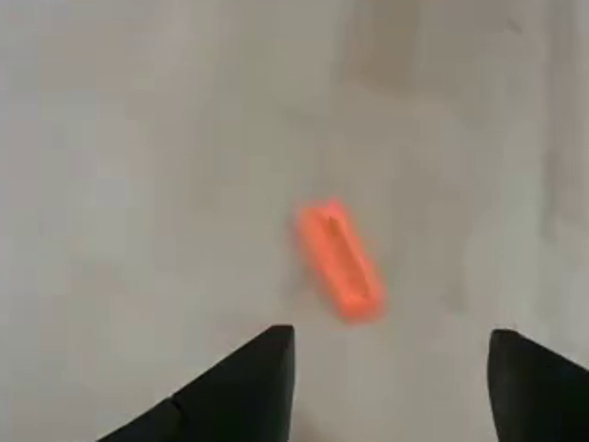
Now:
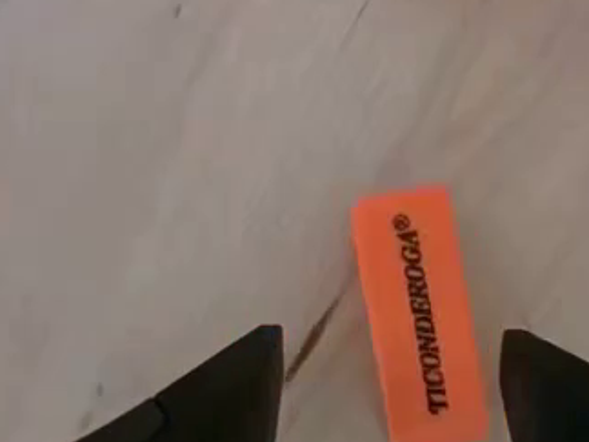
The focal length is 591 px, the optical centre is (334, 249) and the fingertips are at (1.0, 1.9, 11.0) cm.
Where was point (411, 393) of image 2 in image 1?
[345, 294]
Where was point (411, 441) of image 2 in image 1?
[349, 319]
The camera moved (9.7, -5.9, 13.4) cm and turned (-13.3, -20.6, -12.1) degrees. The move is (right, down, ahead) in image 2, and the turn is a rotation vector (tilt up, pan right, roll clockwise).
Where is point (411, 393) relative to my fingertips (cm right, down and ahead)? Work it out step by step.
Match in image 1: (345, 294)
Lens distortion: small
Without the rotation = (345, 294) rotated by (13.3, 20.6, 12.1) degrees = (574, 179)
Parallax in y = 179 - 393 = -214 px
Pixels from centre = 179 - 249 = -70 px
Depth = (focal length * move down - pixels from centre * move ahead) / parallax = (591 * (-5.9) - (-70) * 13.4) / (-214) = (-3486.9 - (-938)) / (-214) = -2548.9 / (-214) = 11.9 cm
Right of the camera = (x - centre x) * depth / focal length = (411 - 334) * 11.9 / 591 = 1.6 cm
Down from the camera = (y - centre y) * depth / focal length = (393 - 249) * 11.9 / 591 = 2.9 cm
Offset = (right, down, depth) - fingertips = (1.6, 2.9, 11.9) - (1.0, 1.9, 11.0) = (0.6, 1.0, 0.9) cm
Between the fingers? maybe
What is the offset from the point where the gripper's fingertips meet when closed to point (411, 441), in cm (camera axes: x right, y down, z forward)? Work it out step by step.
Match in image 1: (349, 319)
Lens distortion: small
Without the rotation = (349, 319) rotated by (13.3, 20.6, 12.1) degrees = (571, 206)
Parallax in y = 206 - 441 = -235 px
Pixels from centre = 206 - 249 = -43 px
Depth = (focal length * move down - pixels from centre * move ahead) / parallax = (591 * (-5.9) - (-43) * 13.4) / (-235) = (-3486.9 - (-576.2)) / (-235) = -2910.7 / (-235) = 12.4 cm
Right of the camera = (x - centre x) * depth / focal length = (411 - 334) * 12.4 / 591 = 1.6 cm
Down from the camera = (y - centre y) * depth / focal length = (441 - 249) * 12.4 / 591 = 4.0 cm
Offset = (right, down, depth) - fingertips = (1.6, 4.0, 12.4) - (1.0, 1.9, 11.0) = (0.6, 2.1, 1.4) cm
Between the fingers? no
